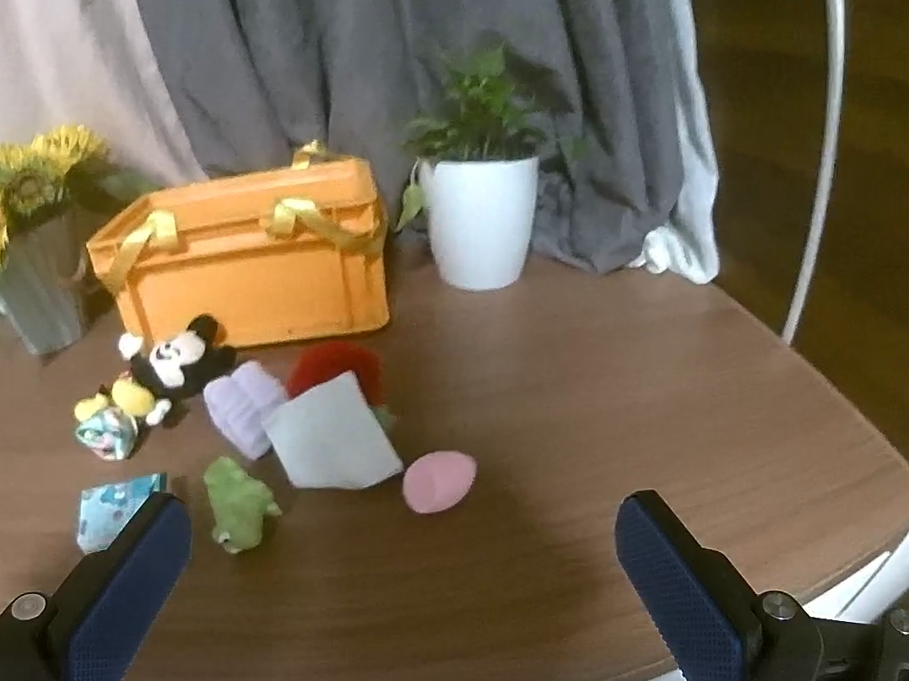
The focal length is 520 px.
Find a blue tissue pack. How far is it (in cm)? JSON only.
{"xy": [116, 505], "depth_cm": 30.4}
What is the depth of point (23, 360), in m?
0.534
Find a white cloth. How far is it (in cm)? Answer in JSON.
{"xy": [332, 441], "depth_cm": 34.6}
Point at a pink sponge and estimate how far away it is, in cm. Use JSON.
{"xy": [437, 479], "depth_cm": 32.0}
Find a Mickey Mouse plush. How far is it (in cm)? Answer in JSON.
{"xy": [163, 374], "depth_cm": 42.4}
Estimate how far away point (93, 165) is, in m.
0.549
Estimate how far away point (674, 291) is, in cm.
56.9
